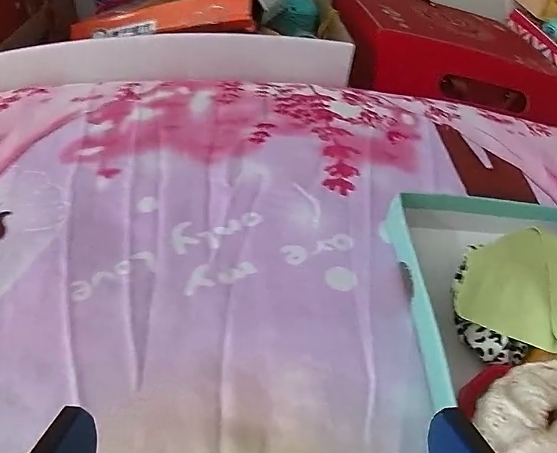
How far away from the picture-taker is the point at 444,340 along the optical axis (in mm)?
224

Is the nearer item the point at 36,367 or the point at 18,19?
the point at 36,367

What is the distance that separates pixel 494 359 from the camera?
0.662ft

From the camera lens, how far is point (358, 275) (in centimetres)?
25.4

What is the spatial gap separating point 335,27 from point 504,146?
250 millimetres

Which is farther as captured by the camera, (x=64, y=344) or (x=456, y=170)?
(x=456, y=170)

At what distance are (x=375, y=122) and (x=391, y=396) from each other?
0.851ft

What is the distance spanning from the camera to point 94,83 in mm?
422

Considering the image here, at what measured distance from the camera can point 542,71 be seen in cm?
51.6

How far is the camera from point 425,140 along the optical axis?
375 millimetres

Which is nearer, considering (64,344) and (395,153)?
(64,344)

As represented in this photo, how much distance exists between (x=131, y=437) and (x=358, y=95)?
0.371m

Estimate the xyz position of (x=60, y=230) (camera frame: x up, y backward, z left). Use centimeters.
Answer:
(0.1, -25.2, 13.8)

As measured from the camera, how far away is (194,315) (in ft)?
0.726

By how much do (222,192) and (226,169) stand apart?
2.5 cm

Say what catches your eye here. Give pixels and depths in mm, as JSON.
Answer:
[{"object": "bedspread", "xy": [156, 301], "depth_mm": 225}, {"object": "box", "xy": [431, 345], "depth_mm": 203}, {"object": "red carton", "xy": [452, 53], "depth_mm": 494}, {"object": "scrunchie", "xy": [550, 422], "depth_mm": 151}]

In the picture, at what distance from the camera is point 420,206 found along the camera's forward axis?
277 millimetres

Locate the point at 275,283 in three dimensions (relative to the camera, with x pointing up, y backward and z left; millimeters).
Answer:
(-32, -244, 2)
